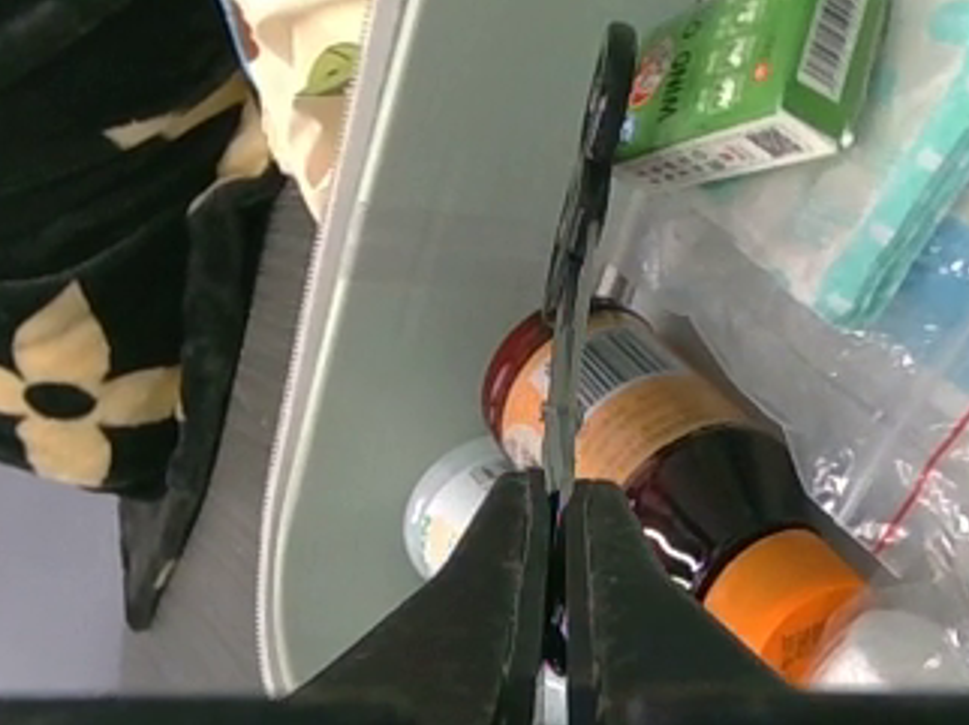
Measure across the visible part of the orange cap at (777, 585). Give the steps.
True span ≈ 1.9 cm
Edge pixels: (740, 554), (825, 626)
Span in pixels = sqrt((825 - 740)^2 + (626 - 554)^2) = 111 px
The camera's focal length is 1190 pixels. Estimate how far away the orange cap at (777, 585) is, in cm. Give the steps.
Distance from the camera = focal length * true span / span in pixels = 1190 * 1.9 / 111 = 20.4 cm
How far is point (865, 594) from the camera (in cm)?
20.3
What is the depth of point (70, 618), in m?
0.893
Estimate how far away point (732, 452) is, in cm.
22.2
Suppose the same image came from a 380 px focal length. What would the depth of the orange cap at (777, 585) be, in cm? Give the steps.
Distance from the camera = focal length * true span / span in pixels = 380 * 1.9 / 111 = 6.5 cm
